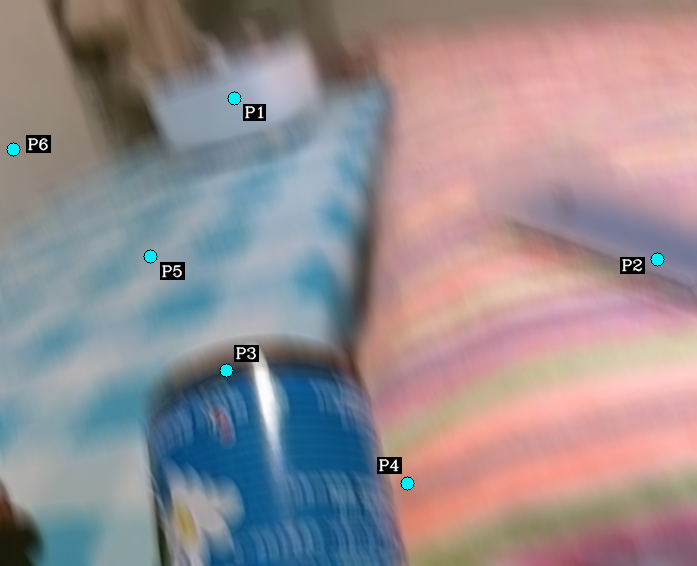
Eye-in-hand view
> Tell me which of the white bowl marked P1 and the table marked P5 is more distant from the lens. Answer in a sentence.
Between the white bowl marked P1 and the table marked P5, the greater distance from the camera belongs to the white bowl.
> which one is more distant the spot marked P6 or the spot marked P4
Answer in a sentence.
Of the spot marked P6 and the spot marked P4, the more remote from the camera is the spot marked P6.
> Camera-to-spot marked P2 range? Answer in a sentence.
Along the camera's viewing axis, the spot marked P2 is 280mm out.
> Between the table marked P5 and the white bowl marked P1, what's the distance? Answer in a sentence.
The actual distance between the table marked P5 and the white bowl marked P1 is close to 286mm.
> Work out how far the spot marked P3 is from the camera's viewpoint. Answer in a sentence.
The spot marked P3 is at a depth of 101mm.
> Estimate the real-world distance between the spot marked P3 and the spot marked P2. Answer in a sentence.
The spot marked P2 lies at a distance from the spot marked P3 of about 243mm.
